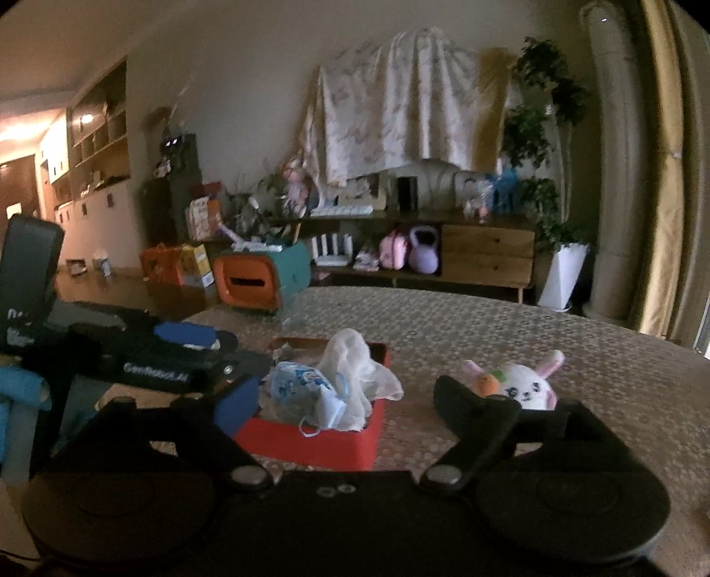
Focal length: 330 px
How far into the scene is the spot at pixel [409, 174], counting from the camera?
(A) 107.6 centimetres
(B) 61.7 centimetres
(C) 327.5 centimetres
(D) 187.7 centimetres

D

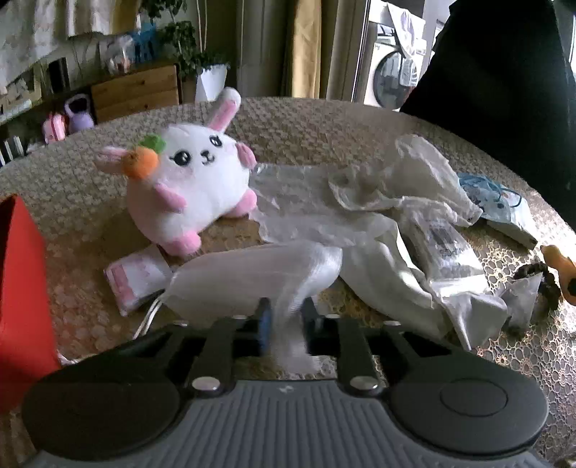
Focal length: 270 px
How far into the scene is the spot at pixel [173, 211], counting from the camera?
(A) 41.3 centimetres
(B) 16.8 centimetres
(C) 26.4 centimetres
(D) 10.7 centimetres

B

